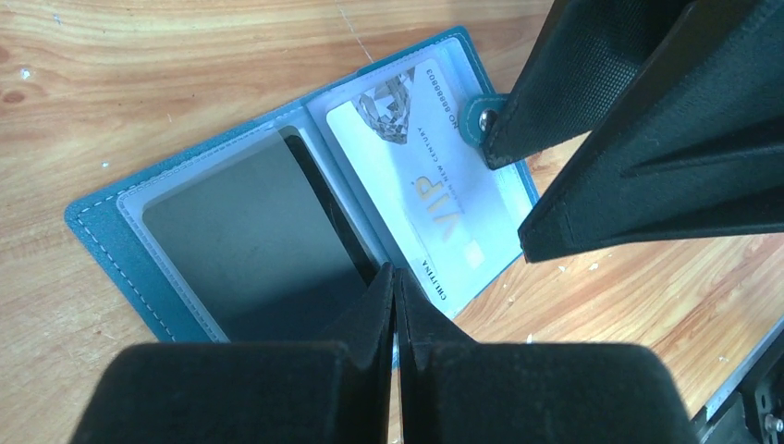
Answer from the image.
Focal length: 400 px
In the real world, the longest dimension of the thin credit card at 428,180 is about 0.091 m.
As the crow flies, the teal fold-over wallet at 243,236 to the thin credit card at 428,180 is 0.069 m.
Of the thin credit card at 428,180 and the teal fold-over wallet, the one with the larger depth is the thin credit card.
